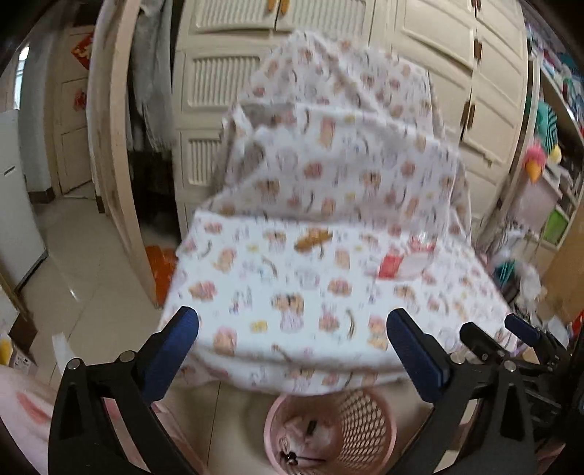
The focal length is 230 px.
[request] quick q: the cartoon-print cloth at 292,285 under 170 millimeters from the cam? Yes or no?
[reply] no
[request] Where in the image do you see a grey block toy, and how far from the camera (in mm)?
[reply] can't see any grey block toy
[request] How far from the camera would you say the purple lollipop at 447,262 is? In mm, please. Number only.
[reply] can't see any purple lollipop
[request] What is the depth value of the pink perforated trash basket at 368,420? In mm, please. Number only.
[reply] 337
